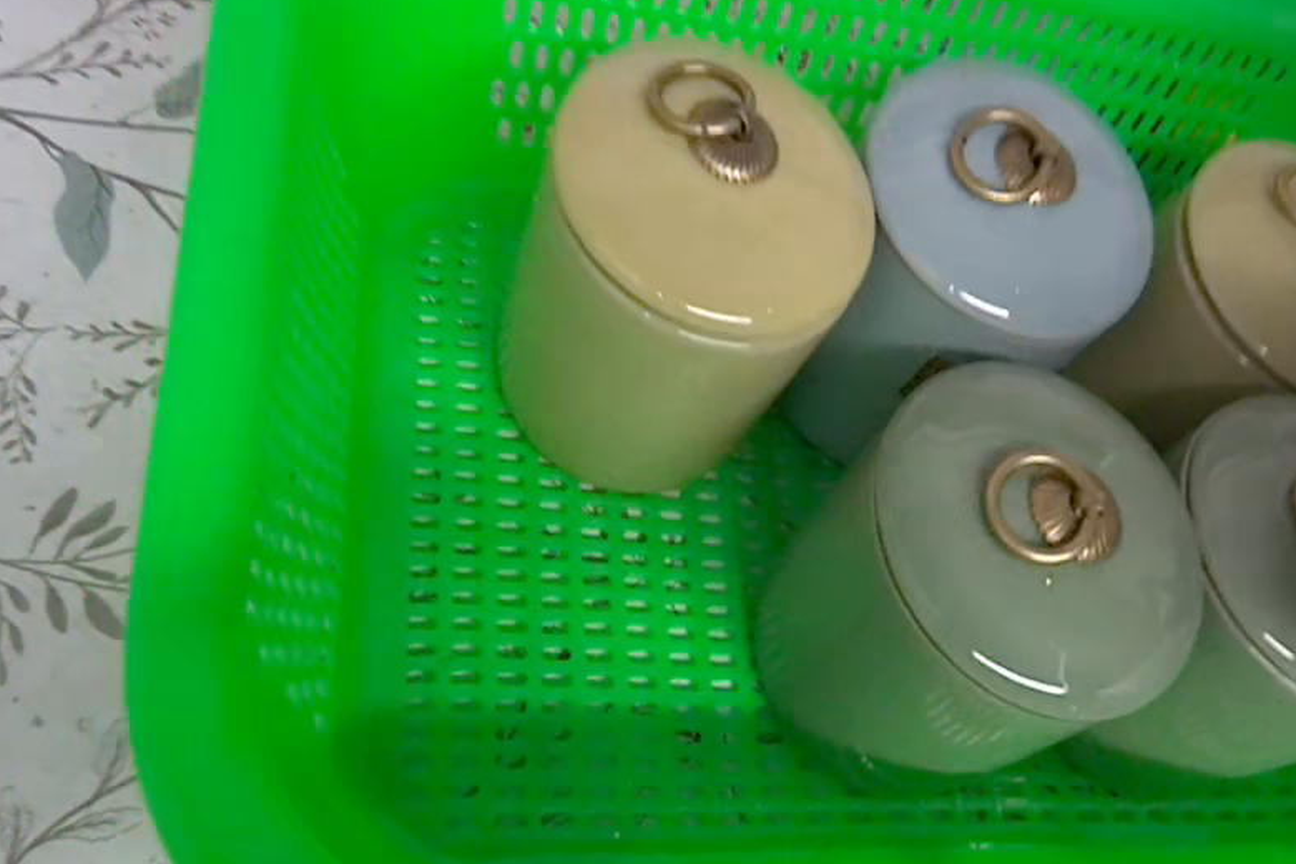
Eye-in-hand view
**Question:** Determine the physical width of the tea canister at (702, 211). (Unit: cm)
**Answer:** Around 7 cm across.

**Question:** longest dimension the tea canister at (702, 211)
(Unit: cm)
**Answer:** It measures roughly 11 cm.

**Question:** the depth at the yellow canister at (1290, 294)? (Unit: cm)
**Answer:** Around 28 cm.

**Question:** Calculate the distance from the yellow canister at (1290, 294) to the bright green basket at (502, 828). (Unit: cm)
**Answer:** The distance is about 23 cm.

